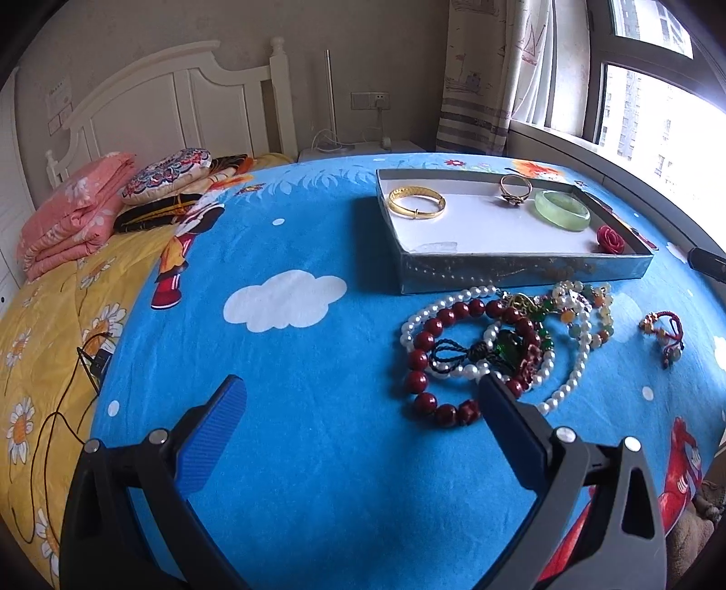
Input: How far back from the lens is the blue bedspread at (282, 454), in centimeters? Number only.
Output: 11.4
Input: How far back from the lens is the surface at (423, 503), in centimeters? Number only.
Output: 9.5
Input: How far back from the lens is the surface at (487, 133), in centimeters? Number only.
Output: 80.9
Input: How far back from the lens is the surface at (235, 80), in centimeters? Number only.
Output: 81.5
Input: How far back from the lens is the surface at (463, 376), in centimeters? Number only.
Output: 13.1
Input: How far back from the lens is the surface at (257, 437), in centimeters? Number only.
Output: 12.0
